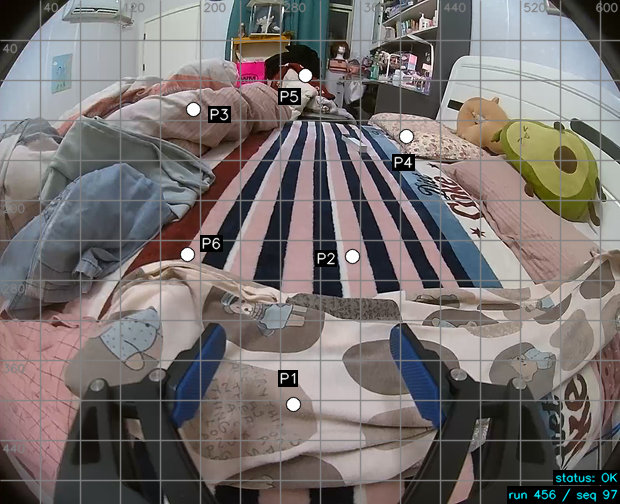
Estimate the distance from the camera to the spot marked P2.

About 30.7 cm.

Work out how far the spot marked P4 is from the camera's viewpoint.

About 76.2 cm.

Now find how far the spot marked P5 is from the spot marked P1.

About 202.5 cm.

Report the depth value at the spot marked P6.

About 28.4 cm.

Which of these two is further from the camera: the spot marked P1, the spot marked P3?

The spot marked P3.

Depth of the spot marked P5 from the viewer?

About 144.3 cm.

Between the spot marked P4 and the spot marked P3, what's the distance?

About 73.4 cm.

